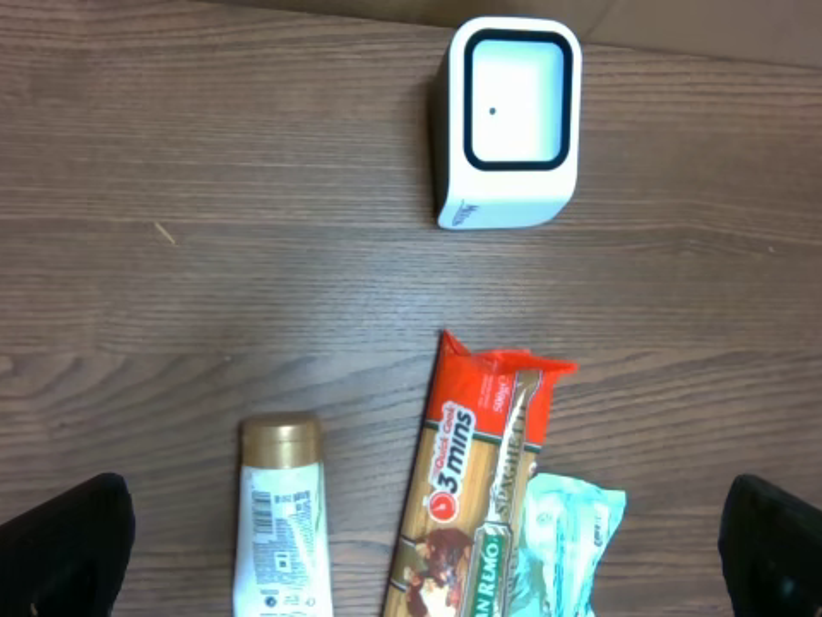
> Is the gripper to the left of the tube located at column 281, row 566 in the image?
no
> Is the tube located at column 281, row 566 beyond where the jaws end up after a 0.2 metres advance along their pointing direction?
no
